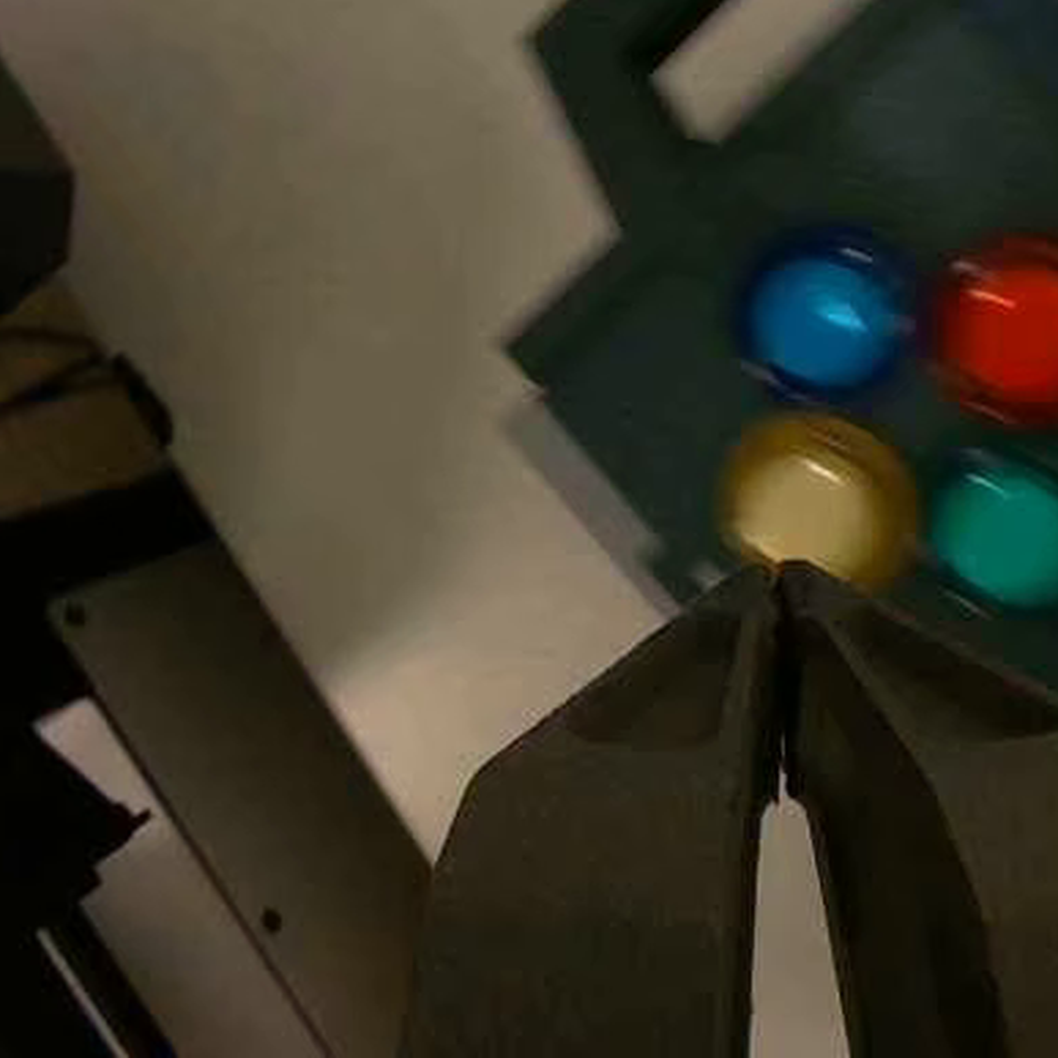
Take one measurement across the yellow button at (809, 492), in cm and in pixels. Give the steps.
True span ≈ 3.4 cm
Edge pixels: (724, 472), (916, 519)
Apparent span = sqrt((916 - 724)^2 + (519 - 472)^2) = 198 px
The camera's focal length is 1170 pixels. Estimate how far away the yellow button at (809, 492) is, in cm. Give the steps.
Distance = focal length * true span / apparent span = 1170 * 3.4 / 198 = 20.1 cm
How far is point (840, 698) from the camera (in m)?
0.104
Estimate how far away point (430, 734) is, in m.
0.334
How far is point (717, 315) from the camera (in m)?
0.207
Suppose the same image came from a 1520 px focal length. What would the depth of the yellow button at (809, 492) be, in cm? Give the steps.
Distance = focal length * true span / apparent span = 1520 * 3.4 / 198 = 26.1 cm
